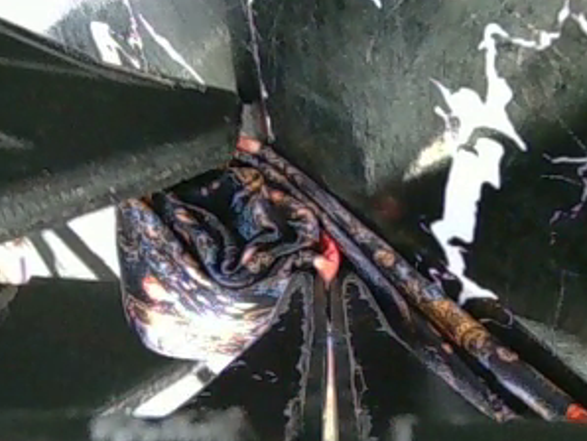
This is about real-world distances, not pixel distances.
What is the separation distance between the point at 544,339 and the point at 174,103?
69 millimetres

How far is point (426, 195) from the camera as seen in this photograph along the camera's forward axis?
0.11m

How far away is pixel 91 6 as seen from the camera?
0.560 ft

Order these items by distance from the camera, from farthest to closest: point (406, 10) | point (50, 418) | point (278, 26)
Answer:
point (278, 26) → point (406, 10) → point (50, 418)

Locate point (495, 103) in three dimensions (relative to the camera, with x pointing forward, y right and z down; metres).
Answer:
(0.089, 0.024, -0.014)

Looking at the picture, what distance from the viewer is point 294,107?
0.418 ft

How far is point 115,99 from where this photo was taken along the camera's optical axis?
0.417 ft

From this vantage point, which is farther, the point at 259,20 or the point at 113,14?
the point at 113,14

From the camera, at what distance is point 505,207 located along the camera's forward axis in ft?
0.33

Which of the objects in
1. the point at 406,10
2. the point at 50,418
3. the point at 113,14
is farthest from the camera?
the point at 113,14

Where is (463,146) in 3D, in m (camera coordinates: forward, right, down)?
(0.098, 0.022, -0.010)

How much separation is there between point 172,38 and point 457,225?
0.07 meters

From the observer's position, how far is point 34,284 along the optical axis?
0.19 m

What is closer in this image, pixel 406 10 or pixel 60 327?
pixel 406 10

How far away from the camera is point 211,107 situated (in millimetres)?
129

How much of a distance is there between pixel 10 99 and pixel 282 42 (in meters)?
0.04

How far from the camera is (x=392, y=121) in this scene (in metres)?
0.11

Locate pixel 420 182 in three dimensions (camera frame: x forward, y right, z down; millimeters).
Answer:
(112, 19, -6)

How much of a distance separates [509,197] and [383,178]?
0.085ft

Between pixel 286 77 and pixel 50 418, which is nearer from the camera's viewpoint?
pixel 50 418

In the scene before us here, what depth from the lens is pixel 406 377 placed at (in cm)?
9.2
